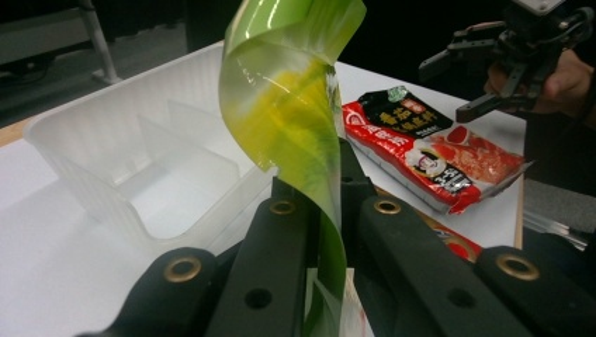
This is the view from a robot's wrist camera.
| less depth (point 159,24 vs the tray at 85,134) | The tray at 85,134 |
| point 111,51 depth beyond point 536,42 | 173.0 centimetres |
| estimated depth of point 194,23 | 127.8 centimetres |
